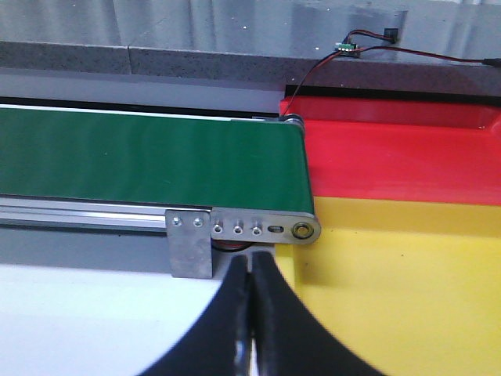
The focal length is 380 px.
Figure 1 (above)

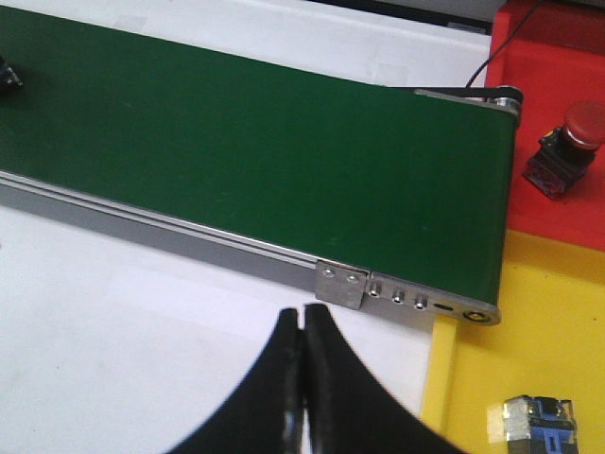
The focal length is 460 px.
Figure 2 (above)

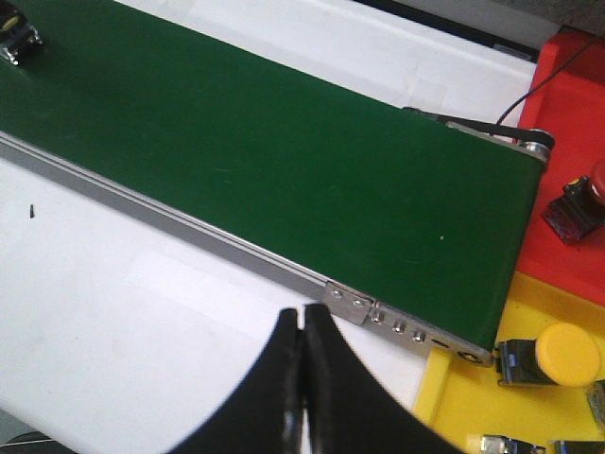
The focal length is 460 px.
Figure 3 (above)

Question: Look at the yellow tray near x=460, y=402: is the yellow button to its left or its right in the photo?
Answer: Right

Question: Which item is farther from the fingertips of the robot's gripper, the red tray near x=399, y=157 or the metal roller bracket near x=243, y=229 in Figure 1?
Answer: The red tray

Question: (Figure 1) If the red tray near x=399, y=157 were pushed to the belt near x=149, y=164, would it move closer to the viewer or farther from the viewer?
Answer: Closer

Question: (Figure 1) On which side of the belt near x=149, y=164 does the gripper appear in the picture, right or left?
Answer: Right

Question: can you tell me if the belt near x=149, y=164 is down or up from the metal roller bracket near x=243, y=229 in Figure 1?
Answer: Up

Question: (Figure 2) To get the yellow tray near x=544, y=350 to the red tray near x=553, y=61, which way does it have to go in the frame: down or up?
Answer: Up

